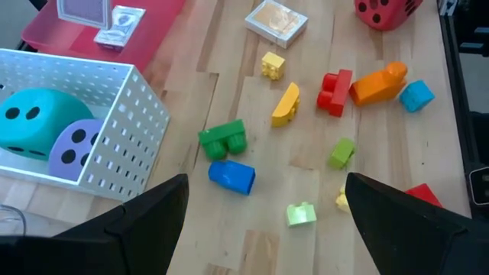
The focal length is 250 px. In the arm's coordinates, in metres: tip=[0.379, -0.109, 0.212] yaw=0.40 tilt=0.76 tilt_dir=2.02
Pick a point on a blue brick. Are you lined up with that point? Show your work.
Blue brick: at (231, 176)
Going straight down, the gripper lands at: (264, 225)
Gap right in the image ≈ -0.041 m
Gap up in the image ≈ 0.057 m
Image right, in the arm's axes = (cos(yaw), sin(yaw)) = (cos(0.40), sin(0.40)) = (0.921, 0.389)
Image up, in the arm's axes = (-sin(yaw), cos(yaw)) = (-0.389, 0.921)
Move = gap right · image right + gap up · image up = -0.041 · (0.921, 0.389) + 0.057 · (-0.389, 0.921) = (-0.060, 0.037) m
Goal = tip + move = (0.379, -0.109) + (-0.060, 0.037) = (0.319, -0.072) m
Distance to move = √((-0.060)² + 0.037²) = 0.070 m
Lined up (within 0.02 m)? 0.070 ≥ 0.02, so no
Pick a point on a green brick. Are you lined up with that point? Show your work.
Green brick: at (223, 139)
Going straight down, the gripper lands at: (264, 225)
Gap right in the image ≈ -0.053 m
Gap up in the image ≈ 0.110 m
Image right, in the arm's axes = (cos(yaw), sin(yaw)) = (cos(0.40), sin(0.40)) = (0.921, 0.389)
Image up, in the arm's axes = (-sin(yaw), cos(yaw)) = (-0.389, 0.921)
Move = gap right · image right + gap up · image up = -0.053 · (0.921, 0.389) + 0.110 · (-0.389, 0.921) = (-0.092, 0.081) m
Goal = tip + move = (0.379, -0.109) + (-0.092, 0.081) = (0.287, -0.028) m
Distance to move = √((-0.092)² + 0.081²) = 0.123 m
Lined up (within 0.02 m)? 0.123 ≥ 0.02, so no
